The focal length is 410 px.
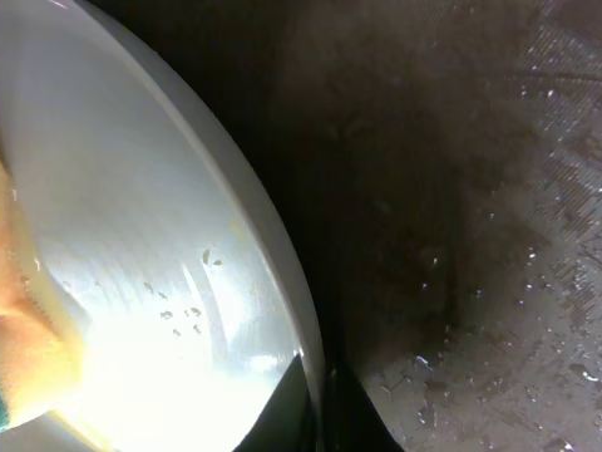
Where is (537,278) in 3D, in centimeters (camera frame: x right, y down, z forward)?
(4.2, 0.9, 7.0)

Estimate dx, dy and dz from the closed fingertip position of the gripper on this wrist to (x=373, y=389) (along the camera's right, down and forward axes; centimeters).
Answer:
(1.3, 0.4, 0.1)

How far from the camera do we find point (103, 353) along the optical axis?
0.14 m

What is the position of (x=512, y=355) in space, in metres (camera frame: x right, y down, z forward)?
(0.041, 0.025, 0.077)

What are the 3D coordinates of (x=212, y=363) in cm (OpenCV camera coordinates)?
(-2.5, 3.9, 11.8)

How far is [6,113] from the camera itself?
0.12 meters

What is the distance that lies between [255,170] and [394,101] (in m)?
0.03

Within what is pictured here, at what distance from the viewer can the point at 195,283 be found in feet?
0.35

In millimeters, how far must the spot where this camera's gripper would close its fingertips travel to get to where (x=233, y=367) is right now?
31

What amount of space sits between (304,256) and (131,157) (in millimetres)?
49

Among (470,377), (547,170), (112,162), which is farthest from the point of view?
(112,162)

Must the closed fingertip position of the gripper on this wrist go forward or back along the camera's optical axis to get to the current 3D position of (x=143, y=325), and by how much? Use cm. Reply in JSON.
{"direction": "forward", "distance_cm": 3.0}

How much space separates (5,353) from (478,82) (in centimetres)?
16.4

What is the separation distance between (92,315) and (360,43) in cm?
11.9

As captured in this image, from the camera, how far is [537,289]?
7.0 centimetres

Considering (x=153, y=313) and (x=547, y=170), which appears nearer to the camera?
(x=547, y=170)

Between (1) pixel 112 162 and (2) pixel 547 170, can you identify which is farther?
(1) pixel 112 162

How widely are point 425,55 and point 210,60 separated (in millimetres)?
43

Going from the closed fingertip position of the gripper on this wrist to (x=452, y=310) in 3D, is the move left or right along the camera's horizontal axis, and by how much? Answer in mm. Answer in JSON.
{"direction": "right", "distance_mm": 26}

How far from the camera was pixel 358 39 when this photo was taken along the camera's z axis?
0.224ft

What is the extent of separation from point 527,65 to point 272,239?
5.5cm

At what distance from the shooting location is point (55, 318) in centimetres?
14.4

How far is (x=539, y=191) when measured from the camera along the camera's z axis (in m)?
0.06

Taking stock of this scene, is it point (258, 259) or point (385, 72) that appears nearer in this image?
point (385, 72)

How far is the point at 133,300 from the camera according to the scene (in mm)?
122

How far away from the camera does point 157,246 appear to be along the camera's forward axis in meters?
0.11

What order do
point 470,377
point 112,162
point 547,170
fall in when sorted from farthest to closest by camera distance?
point 112,162
point 470,377
point 547,170
